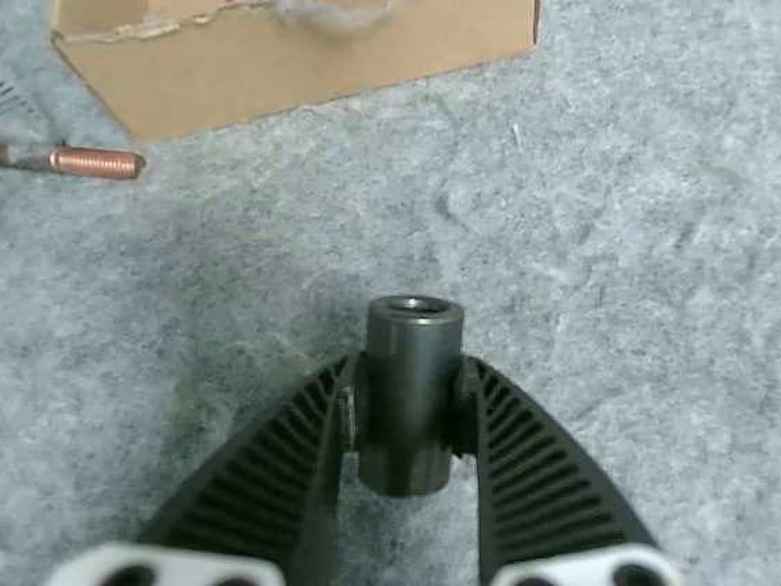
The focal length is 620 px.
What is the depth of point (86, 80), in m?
0.196
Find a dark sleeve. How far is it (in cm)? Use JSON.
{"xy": [412, 365], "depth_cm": 11.7}
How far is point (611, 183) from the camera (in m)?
0.197
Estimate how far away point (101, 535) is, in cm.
16.1
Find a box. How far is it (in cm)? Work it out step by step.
Position in the image: (302, 40)
Endpoints: (50, 31), (537, 31)
Size in pixels = 537 - 50 = 487 px
Physical size ~ 15.3 cm
Distance from the camera = focal length * physical size / size in pixels = 620 * 15.3 / 487 = 19.5 cm
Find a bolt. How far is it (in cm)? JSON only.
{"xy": [91, 162], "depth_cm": 21.2}
